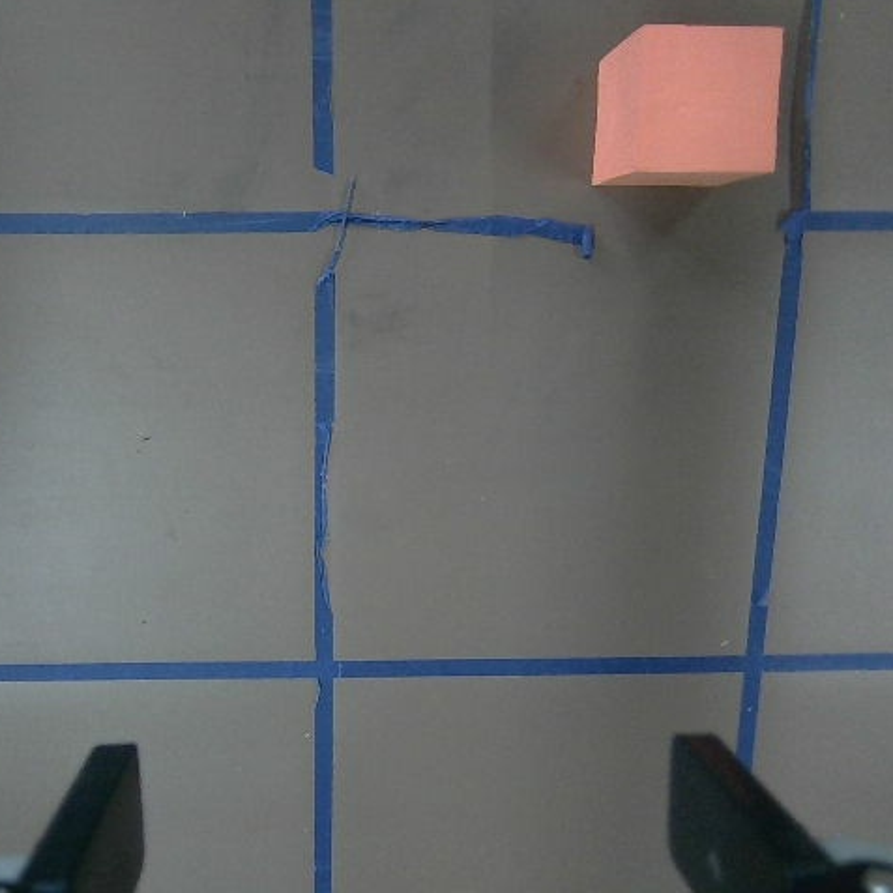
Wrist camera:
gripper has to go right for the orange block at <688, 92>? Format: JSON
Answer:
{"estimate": true}
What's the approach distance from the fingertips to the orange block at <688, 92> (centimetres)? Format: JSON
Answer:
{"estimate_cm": 22.9}
